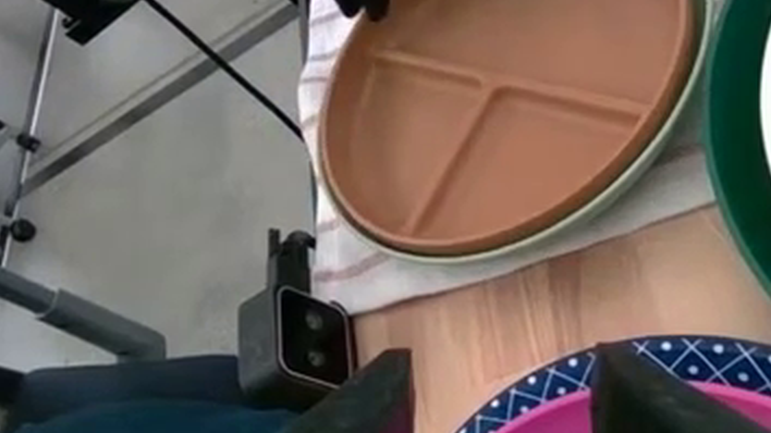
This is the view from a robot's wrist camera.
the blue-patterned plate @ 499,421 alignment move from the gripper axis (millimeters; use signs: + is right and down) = +10, +93
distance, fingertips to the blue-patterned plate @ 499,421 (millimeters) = 157
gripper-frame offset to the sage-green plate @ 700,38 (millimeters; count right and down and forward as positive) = +87, -38, +184
